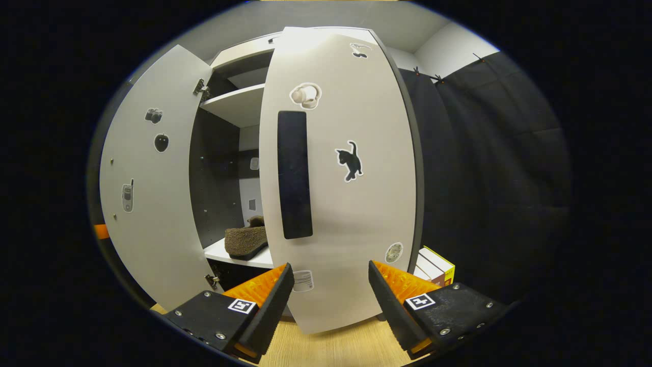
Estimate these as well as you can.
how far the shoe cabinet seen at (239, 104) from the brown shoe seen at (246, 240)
My estimate is 41.9 cm.
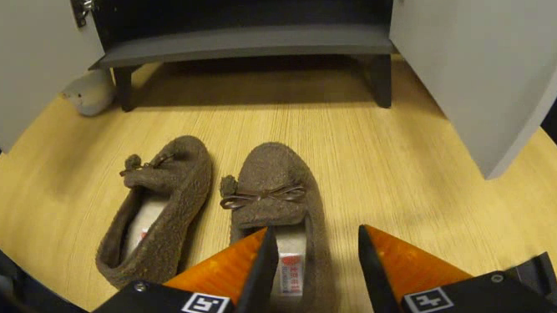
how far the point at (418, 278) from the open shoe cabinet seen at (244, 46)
My estimate is 34.8 cm.
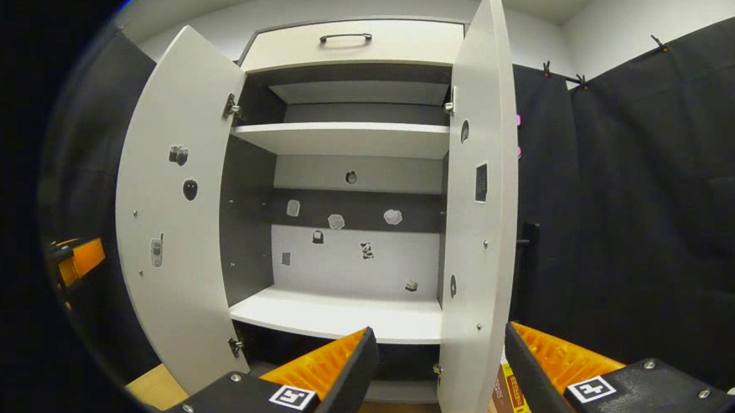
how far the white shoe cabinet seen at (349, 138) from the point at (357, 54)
My estimate is 21.9 cm.
